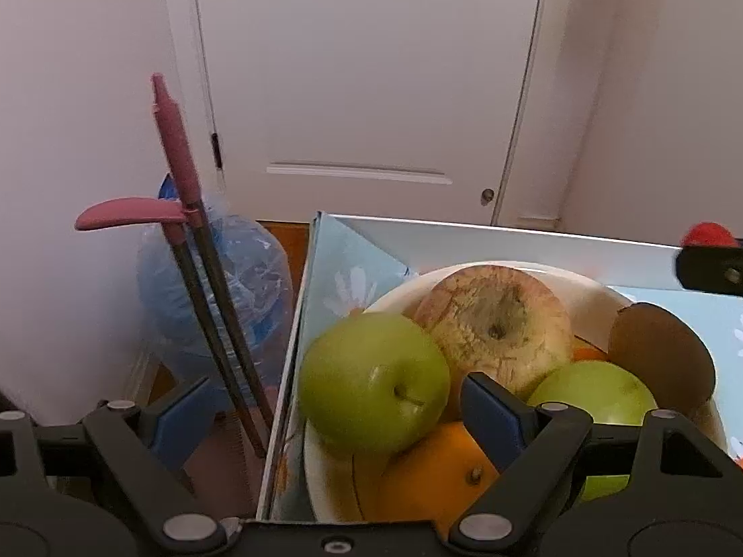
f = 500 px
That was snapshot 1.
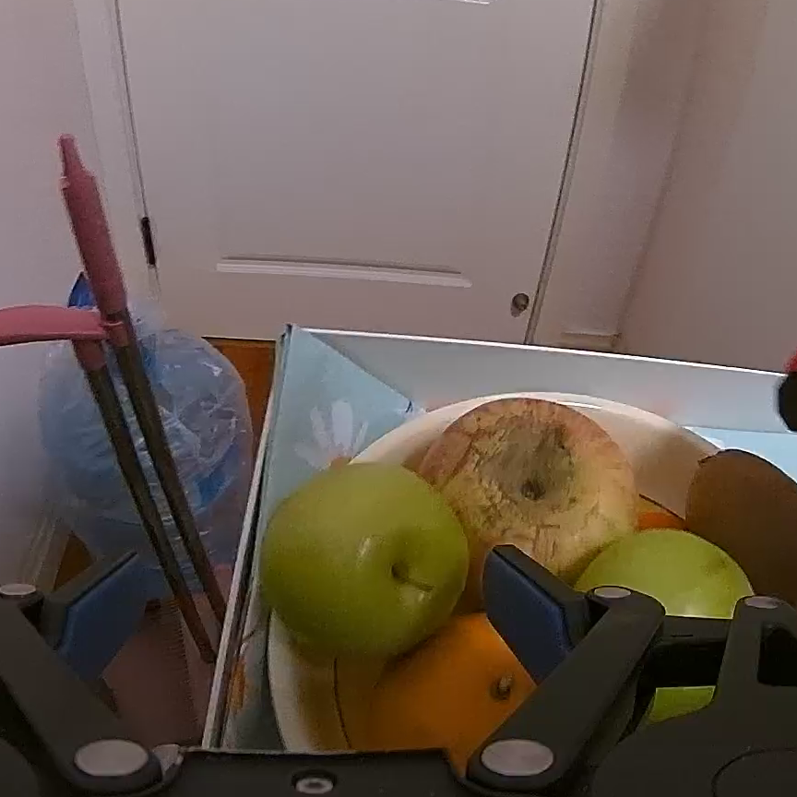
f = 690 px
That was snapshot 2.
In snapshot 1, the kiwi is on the right.
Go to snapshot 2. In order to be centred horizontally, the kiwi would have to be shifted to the left.
